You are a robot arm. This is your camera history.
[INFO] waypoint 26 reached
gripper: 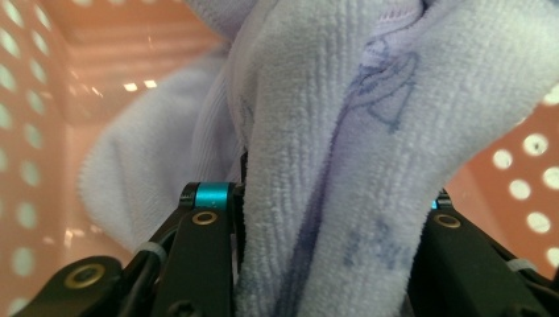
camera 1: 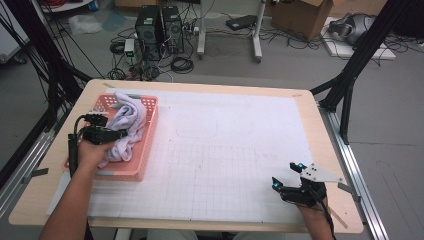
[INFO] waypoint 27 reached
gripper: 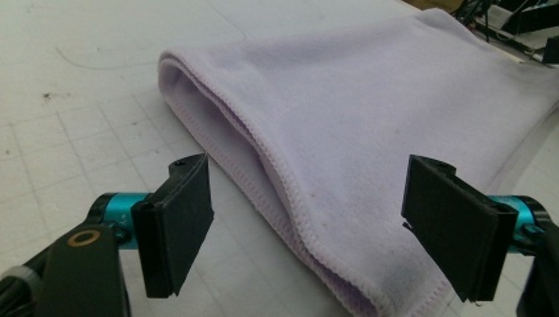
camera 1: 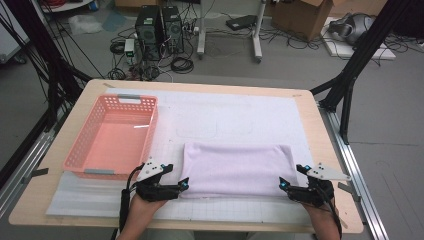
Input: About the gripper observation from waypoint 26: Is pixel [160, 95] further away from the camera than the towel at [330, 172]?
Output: yep
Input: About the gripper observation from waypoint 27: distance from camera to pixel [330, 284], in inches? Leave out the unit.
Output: 4.5
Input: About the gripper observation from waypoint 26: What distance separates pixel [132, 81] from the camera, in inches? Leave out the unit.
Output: 6.1
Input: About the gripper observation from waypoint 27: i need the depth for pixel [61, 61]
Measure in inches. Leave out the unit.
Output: 7.2
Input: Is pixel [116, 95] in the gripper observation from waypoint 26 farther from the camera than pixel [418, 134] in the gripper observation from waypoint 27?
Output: nope
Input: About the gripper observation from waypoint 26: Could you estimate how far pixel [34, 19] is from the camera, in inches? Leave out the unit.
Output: 5.1
